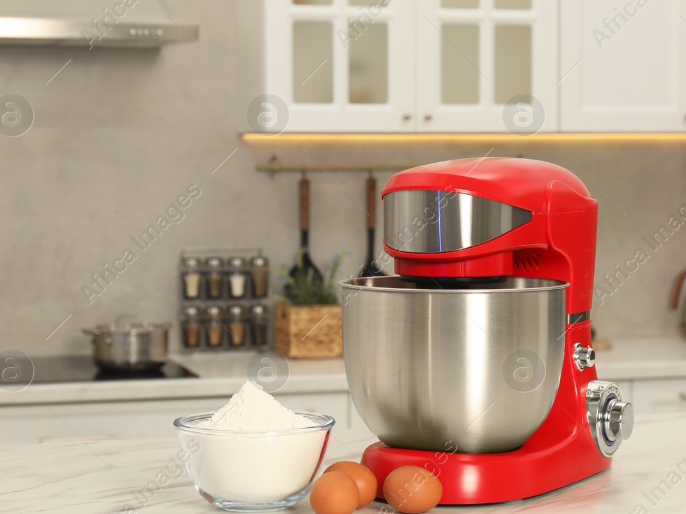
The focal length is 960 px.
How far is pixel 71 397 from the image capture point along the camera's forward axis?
230 cm

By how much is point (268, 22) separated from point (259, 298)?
32.3 inches

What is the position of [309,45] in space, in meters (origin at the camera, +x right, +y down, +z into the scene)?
(-0.09, -0.56, 2.55)

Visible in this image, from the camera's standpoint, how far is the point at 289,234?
2945 millimetres

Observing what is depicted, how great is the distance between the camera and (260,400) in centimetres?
97

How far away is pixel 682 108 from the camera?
2.70 metres

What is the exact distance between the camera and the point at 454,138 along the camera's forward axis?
2934mm

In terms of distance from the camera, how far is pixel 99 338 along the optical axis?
246cm

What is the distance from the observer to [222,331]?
2.84 m

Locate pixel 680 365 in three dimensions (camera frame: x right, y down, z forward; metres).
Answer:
(0.91, 0.29, 2.54)

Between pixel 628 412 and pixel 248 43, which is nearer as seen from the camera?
pixel 628 412

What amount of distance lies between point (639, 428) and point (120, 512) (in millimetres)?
747

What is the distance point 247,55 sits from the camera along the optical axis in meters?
2.73

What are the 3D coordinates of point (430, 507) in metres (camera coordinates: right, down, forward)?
(0.09, 0.25, 0.95)

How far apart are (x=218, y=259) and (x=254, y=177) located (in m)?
0.28

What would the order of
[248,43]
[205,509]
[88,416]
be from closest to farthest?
[205,509] < [88,416] < [248,43]

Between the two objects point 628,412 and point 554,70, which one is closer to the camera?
point 628,412

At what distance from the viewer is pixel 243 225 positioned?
9.57 feet

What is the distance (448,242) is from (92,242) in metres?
2.00

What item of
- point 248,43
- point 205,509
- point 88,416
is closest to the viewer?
point 205,509

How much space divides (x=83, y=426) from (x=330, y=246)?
0.97m

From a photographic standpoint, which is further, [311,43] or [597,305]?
[597,305]

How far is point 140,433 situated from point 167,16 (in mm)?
1076
